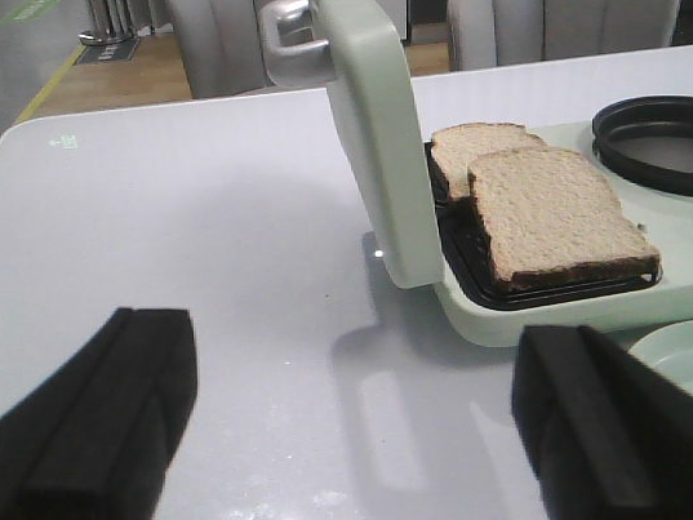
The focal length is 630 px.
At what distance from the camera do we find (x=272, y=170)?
705 millimetres

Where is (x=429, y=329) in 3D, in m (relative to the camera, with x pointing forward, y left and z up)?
(0.480, -0.062, -0.052)

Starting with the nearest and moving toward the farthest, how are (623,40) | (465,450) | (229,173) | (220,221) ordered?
(465,450), (220,221), (229,173), (623,40)

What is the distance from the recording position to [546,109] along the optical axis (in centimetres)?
79.0

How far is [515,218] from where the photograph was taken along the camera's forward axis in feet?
1.47

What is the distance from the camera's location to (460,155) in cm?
55.5

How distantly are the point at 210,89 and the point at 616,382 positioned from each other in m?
1.62

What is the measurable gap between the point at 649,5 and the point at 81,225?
3.810 ft

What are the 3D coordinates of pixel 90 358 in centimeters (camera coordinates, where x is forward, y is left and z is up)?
(9.3, 3.7, -1.4)

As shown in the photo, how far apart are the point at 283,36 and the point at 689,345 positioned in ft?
1.13

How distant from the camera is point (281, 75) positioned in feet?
1.14

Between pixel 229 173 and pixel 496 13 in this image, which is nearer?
pixel 229 173

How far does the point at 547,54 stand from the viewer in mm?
1361

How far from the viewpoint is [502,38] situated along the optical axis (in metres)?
1.33

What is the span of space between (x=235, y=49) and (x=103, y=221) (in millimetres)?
1107

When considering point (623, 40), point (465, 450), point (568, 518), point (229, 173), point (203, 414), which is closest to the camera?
point (568, 518)

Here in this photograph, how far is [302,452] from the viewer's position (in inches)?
15.89

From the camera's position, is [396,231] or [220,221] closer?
[396,231]

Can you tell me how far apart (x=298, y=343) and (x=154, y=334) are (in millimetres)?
383

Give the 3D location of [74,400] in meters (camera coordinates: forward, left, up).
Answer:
(0.084, 0.035, -0.018)

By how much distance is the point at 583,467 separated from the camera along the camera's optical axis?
79 mm

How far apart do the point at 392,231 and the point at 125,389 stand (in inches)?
10.76

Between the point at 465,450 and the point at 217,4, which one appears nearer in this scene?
the point at 465,450
